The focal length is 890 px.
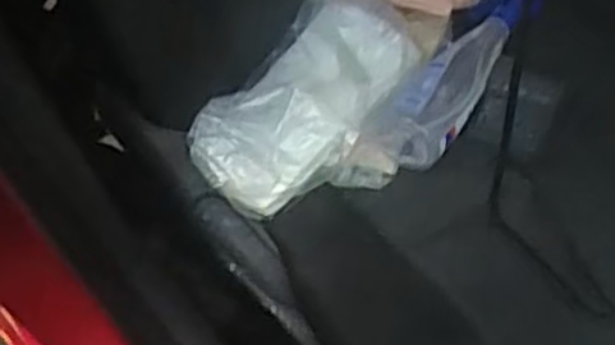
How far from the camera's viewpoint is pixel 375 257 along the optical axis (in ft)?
2.357

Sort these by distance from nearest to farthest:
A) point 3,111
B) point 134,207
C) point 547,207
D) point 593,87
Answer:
point 3,111
point 547,207
point 593,87
point 134,207

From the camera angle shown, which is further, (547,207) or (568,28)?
(568,28)

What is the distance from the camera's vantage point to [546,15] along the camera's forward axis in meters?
0.806

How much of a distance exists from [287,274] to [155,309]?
0.383ft

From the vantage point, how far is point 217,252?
0.831 metres

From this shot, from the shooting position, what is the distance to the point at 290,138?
29.73 inches

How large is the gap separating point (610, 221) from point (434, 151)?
0.503 feet

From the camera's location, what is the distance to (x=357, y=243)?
0.732m

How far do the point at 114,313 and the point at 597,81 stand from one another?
18.49 inches

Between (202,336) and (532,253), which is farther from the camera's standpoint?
(202,336)

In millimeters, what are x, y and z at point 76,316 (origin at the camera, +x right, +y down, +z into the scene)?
(-199, 124, 765)

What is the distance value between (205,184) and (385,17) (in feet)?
0.725

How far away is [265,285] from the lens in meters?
0.798

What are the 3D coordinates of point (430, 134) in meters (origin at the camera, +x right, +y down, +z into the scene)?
(0.103, -0.031, 0.747)

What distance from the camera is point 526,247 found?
68.6 cm

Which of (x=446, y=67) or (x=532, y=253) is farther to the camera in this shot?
(x=446, y=67)

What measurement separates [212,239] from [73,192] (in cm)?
16.8

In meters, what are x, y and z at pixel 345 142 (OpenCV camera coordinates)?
(0.032, -0.025, 0.738)

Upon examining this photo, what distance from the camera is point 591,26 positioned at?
0.811 m

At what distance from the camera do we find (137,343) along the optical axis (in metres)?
0.781

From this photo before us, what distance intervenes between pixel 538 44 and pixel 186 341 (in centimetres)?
41.0

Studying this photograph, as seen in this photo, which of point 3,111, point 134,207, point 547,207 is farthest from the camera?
point 134,207
